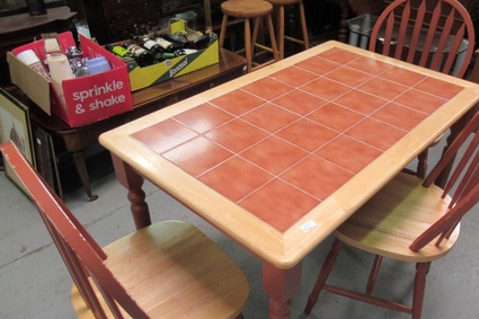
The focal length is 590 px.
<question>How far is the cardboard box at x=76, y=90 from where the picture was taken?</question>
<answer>In this image, the depth of the cardboard box at x=76, y=90 is roughly 206.2 cm.</answer>
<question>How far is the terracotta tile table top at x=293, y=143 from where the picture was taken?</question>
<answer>In this image, the depth of the terracotta tile table top at x=293, y=143 is roughly 155.5 cm.</answer>
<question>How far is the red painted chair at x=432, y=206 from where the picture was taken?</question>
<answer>In this image, the depth of the red painted chair at x=432, y=206 is roughly 176.6 cm.</answer>
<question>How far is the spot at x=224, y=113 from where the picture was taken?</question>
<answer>In this image, the depth of the spot at x=224, y=113 is roughly 166.5 cm.</answer>
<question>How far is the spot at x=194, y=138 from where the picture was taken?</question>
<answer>In this image, the depth of the spot at x=194, y=138 is roughly 156.9 cm.</answer>
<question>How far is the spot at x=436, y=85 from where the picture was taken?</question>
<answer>In this image, the depth of the spot at x=436, y=85 is roughly 184.3 cm.</answer>
